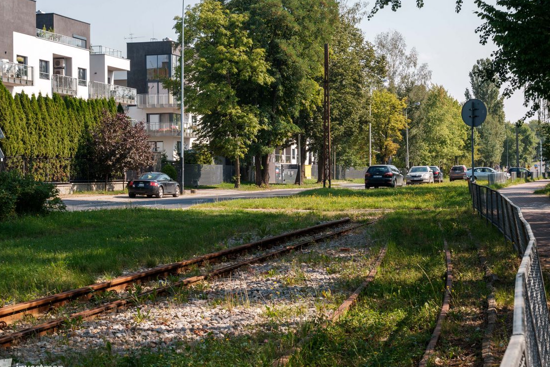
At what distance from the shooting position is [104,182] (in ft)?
137

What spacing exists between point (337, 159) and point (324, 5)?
28590 mm

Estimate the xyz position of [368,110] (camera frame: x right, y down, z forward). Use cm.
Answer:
(927, -721, 6207)

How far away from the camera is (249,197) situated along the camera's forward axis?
114ft

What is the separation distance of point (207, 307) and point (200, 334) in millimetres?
1242

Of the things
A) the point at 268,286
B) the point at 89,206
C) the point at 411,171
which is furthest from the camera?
the point at 411,171

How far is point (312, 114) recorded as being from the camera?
5501cm

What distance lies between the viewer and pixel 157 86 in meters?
71.5

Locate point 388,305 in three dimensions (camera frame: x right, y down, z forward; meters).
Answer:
(1.39, 1.50, 7.65)

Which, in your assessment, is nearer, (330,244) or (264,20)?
(330,244)

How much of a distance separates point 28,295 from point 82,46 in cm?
5250

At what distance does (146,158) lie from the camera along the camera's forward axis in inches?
1689

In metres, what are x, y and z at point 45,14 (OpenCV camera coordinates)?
(-19.91, -14.63, 54.63)

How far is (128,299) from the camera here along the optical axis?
7.75 m

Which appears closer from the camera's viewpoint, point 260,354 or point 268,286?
point 260,354

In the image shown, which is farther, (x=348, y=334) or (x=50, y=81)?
(x=50, y=81)

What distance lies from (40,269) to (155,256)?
2531mm

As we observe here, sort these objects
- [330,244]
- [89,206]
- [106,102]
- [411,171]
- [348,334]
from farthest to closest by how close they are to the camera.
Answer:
[411,171], [106,102], [89,206], [330,244], [348,334]

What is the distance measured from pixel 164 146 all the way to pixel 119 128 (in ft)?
95.5

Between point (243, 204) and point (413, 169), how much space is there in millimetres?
30222

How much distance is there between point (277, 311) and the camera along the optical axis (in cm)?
738

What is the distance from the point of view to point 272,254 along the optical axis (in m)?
12.1

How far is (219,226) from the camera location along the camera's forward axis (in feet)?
55.5
